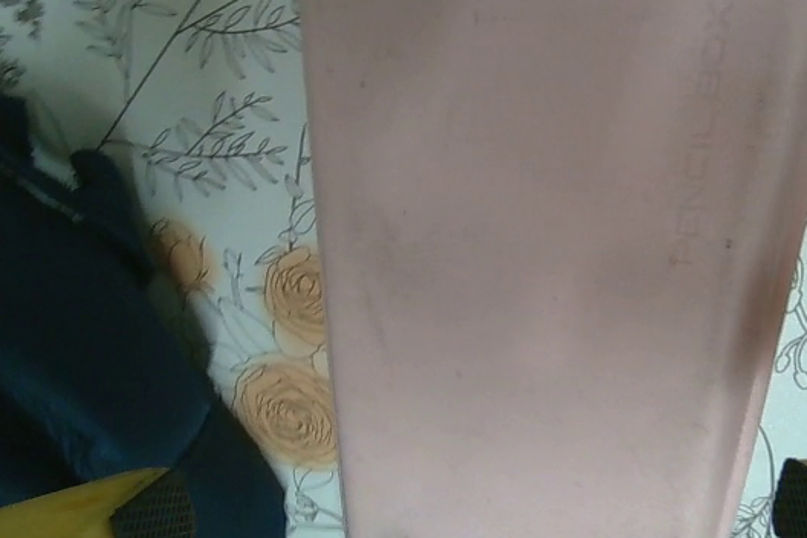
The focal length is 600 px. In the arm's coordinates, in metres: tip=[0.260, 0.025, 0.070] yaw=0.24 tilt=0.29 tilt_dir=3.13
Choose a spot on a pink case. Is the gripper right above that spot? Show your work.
Pink case: at (570, 97)
Going straight down, the gripper lands at: (545, 327)
Error right in the image ≈ 0.008 m
Error up in the image ≈ 0.058 m
Image right, in the arm's axes = (cos(yaw), sin(yaw)) = (cos(0.24), sin(0.24)) = (0.971, 0.238)
Image up, in the arm's axes = (-sin(yaw), cos(yaw)) = (-0.238, 0.971)
Move = error right × image right + error up × image up = 0.008 × (0.971, 0.238) + 0.058 × (-0.238, 0.971) = (-0.006, 0.058) m
Goal = tip + move = (0.260, 0.025) + (-0.006, 0.058) = (0.254, 0.083) m
Distance to move = √((-0.006)² + 0.058²) = 0.058 m
Lined up (within 0.02 m)? 0.058 ≥ 0.02, so no
